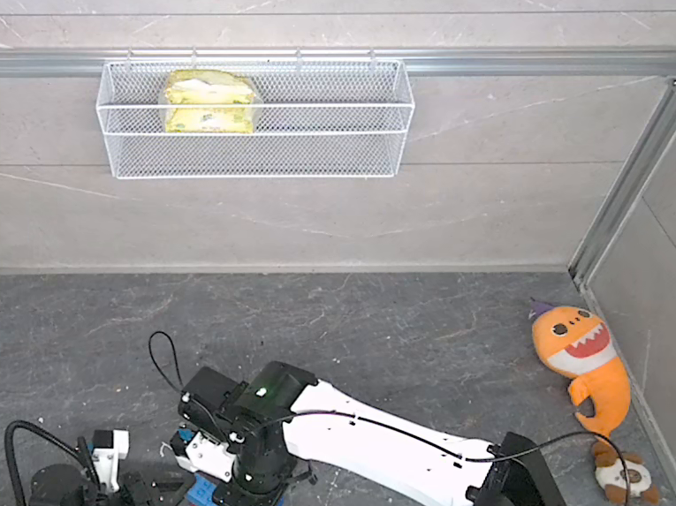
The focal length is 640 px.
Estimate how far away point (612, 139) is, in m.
1.054
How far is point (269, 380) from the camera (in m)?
0.629
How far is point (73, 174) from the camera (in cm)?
110.3
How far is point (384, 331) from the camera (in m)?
1.142
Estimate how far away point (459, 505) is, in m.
0.511
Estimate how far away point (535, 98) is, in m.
0.999
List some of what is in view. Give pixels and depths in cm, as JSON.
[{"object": "orange shark plush toy", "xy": [576, 343], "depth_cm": 101.9}, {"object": "yellow packet in basket", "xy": [184, 86], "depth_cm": 88.1}, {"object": "white wire mesh basket", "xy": [156, 119], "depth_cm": 90.7}]
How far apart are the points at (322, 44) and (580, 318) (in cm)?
59.3
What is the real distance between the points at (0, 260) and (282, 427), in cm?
85.8
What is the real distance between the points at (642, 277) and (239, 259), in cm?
71.1
